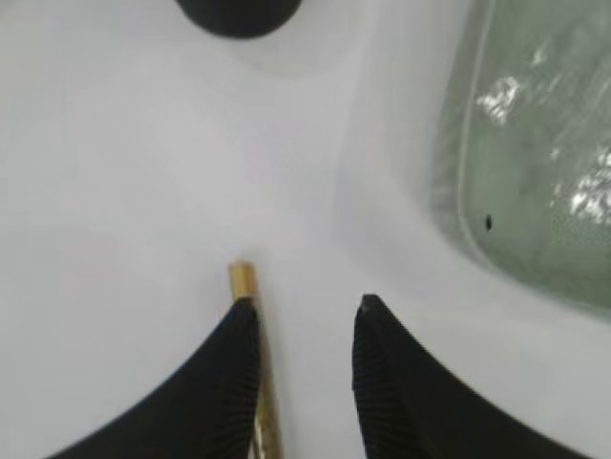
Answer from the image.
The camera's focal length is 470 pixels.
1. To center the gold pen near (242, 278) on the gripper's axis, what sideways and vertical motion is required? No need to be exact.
31mm to the left; 65mm down.
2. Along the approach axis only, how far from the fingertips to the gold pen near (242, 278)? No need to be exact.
About 118mm.
